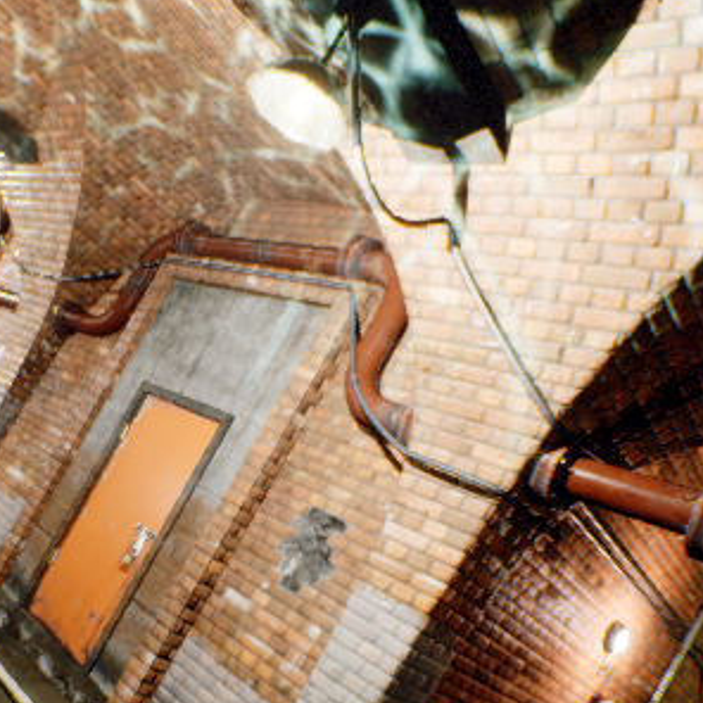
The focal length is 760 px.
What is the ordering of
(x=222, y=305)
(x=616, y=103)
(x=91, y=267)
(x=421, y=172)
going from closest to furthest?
(x=616, y=103)
(x=421, y=172)
(x=222, y=305)
(x=91, y=267)

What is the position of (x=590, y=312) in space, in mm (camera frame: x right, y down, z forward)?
(1046, -132, 3891)

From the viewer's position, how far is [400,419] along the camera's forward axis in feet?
15.3

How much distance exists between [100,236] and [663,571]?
5.83 meters

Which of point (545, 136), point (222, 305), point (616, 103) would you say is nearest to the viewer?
point (616, 103)

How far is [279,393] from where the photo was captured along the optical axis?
5.49 metres

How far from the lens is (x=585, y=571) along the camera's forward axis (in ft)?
18.5

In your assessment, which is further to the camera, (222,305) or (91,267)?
(91,267)

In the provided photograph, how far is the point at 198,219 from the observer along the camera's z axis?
290 inches

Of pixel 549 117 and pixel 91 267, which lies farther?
pixel 91 267

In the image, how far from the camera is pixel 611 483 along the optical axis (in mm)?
3848

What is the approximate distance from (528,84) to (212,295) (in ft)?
11.1

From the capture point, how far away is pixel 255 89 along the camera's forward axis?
3.45 m

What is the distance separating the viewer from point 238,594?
4811 millimetres

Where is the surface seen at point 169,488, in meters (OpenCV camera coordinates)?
(-1.39, 1.04, 5.61)

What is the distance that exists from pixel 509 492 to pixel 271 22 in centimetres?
276

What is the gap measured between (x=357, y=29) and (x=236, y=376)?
112 inches

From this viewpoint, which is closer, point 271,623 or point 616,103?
point 616,103

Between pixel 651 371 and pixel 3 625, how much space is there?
5111mm

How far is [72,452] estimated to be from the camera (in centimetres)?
641

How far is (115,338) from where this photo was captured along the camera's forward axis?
7176 mm

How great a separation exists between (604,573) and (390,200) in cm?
325

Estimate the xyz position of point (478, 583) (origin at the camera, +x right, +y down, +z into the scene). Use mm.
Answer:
(667, 1258, 4140)
